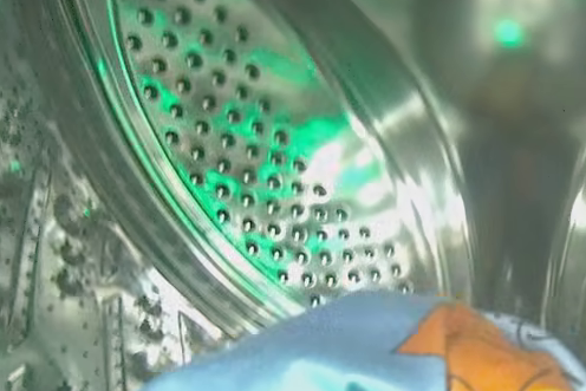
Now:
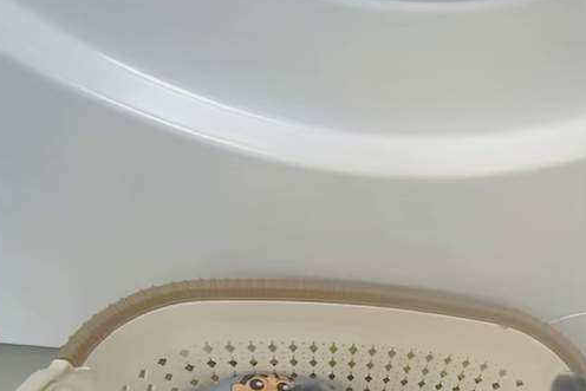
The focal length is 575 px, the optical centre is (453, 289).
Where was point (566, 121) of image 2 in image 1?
out of view
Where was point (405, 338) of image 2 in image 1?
out of view
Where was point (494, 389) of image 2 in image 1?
out of view
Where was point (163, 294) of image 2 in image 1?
out of view
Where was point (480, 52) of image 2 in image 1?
out of view
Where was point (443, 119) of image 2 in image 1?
out of view
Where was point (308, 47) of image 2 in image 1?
out of view
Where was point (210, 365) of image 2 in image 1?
out of view
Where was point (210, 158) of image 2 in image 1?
out of view
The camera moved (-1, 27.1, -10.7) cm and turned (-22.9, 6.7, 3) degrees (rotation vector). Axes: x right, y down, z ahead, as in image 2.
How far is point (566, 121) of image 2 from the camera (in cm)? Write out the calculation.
Match in image 1: out of view, so can't triangulate
Depth: about 26.3 cm
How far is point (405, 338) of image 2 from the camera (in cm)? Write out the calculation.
Match in image 1: out of view, so can't triangulate
Depth: about 35.8 cm
